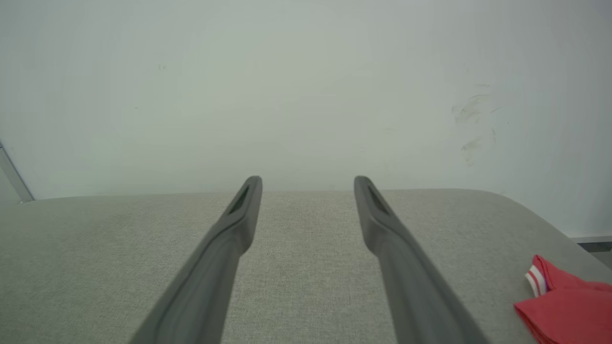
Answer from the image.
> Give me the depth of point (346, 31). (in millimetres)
It's about 498 millimeters away.
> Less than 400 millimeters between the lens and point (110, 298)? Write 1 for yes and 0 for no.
1
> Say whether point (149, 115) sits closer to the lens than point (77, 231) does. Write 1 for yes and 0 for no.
0
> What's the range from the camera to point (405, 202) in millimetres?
I'd say 396 millimeters.
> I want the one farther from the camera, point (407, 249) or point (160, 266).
point (160, 266)
